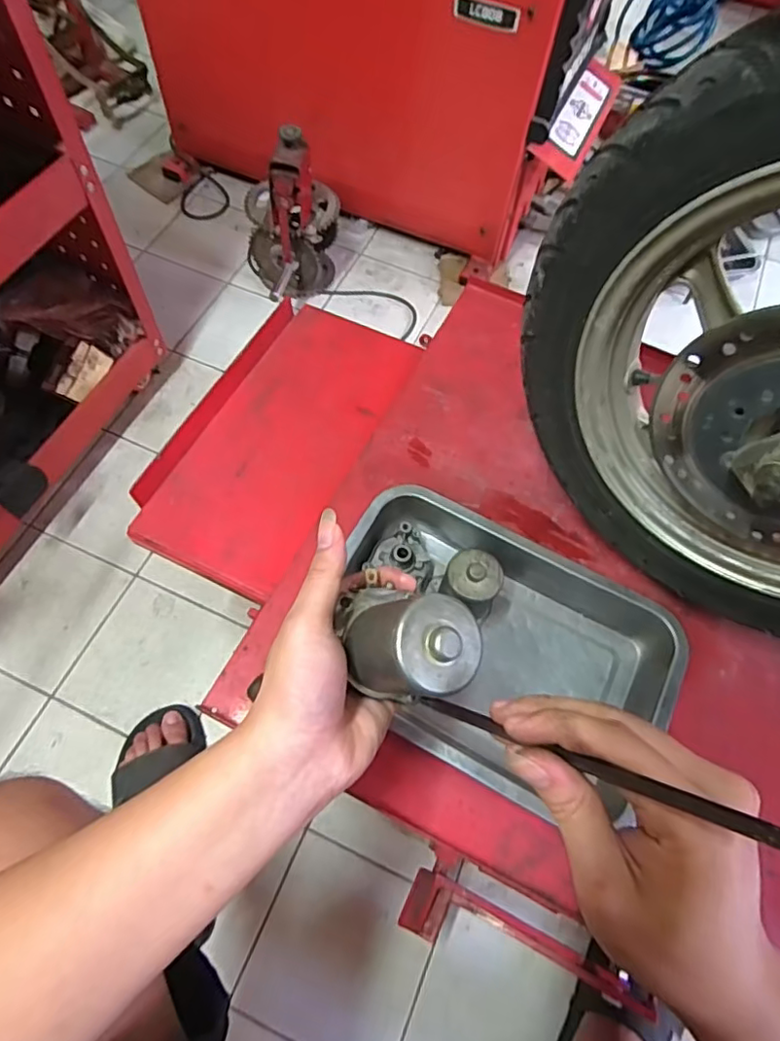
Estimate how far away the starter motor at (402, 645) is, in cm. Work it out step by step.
Edges: (342, 643), (482, 643)
Actual size ~ 7.4 cm
Size in the image = 482 - 342 = 140 px
Focal length ~ 590 px
Distance from the camera = focal length * actual size / size in the image = 590 * 7.4 / 140 = 31.2 cm
